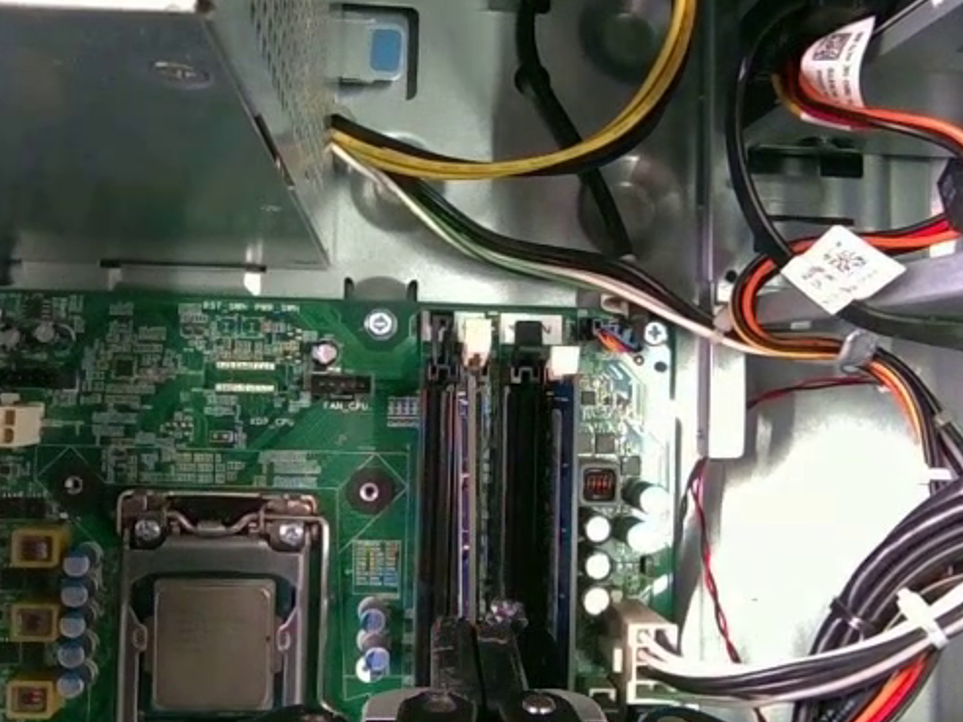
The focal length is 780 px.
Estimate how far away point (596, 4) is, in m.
0.22
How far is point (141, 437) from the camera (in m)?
0.20
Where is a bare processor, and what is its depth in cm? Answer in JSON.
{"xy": [212, 640], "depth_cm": 19.1}
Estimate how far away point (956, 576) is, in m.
0.15
